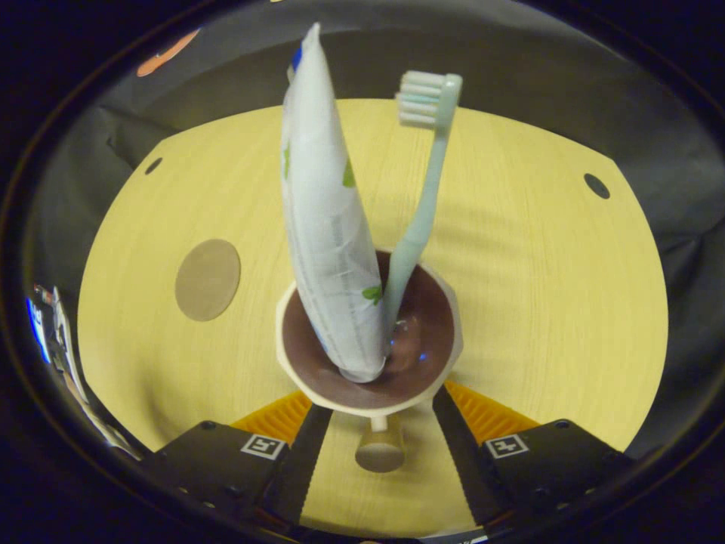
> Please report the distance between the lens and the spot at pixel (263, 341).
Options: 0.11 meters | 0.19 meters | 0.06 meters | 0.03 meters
0.19 meters
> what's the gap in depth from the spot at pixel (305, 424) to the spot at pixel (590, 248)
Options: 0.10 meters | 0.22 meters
0.10 meters
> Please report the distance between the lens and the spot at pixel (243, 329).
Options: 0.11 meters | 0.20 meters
0.20 meters
